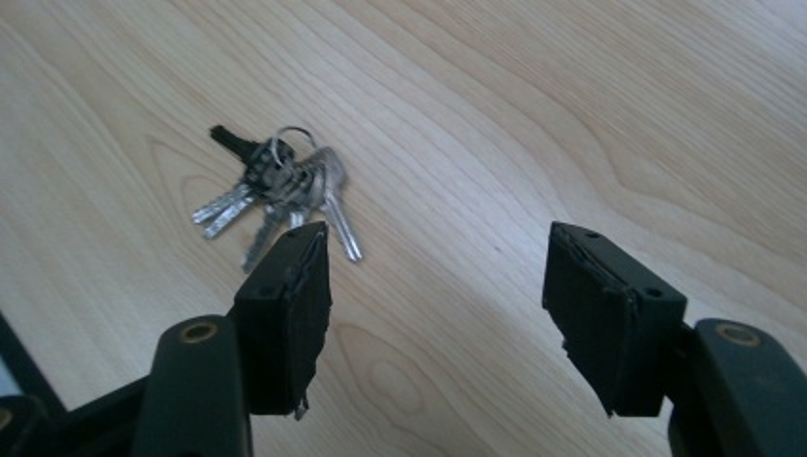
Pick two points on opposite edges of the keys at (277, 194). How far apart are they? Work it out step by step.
Real span ≈ 6.1 cm
Edge pixels: (210, 202), (342, 188)
Span in pixels = sqrt((342 - 210)^2 + (202 - 188)^2) = 133 px
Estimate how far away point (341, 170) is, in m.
0.178
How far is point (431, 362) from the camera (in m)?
0.158
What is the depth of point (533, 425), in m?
0.149
